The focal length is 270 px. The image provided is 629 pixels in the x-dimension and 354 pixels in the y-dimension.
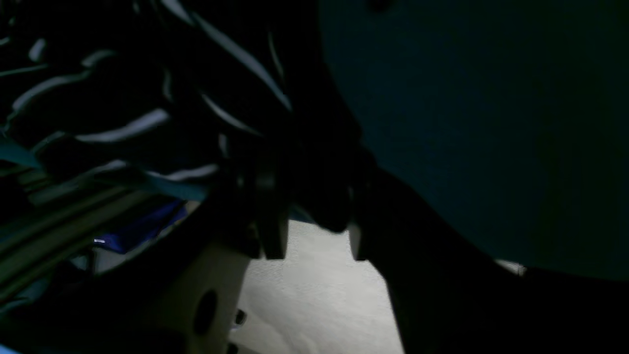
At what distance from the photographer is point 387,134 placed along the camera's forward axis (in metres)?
0.111

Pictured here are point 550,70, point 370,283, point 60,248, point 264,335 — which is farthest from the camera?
point 264,335

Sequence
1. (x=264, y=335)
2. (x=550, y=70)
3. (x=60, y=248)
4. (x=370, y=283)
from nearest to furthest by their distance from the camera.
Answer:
(x=550, y=70) → (x=60, y=248) → (x=370, y=283) → (x=264, y=335)

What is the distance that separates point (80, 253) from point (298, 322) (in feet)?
3.887

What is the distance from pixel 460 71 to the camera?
3.62 inches

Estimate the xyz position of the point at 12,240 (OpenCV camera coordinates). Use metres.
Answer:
(-0.343, 0.071, 0.299)

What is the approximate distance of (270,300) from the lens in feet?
4.498

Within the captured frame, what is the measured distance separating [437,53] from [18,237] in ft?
1.478

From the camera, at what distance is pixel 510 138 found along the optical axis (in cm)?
9.5

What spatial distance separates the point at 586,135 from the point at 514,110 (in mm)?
24

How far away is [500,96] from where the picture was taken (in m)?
0.091

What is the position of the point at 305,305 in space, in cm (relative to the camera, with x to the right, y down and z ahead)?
(-4.7, 60.6, 127.8)

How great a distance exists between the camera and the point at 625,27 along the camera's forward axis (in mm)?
73

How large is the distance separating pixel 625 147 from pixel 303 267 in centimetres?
118.9

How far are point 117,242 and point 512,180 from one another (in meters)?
0.477

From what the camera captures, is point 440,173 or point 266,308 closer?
point 440,173

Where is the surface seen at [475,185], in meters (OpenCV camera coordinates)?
(0.064, 0.003, 0.107)

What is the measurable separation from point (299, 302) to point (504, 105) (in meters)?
1.360

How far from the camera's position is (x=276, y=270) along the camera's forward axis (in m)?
1.270

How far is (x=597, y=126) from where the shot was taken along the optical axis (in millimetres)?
85

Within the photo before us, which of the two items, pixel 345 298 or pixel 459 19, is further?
pixel 345 298

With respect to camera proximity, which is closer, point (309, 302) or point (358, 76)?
point (358, 76)

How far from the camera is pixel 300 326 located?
135.0 centimetres
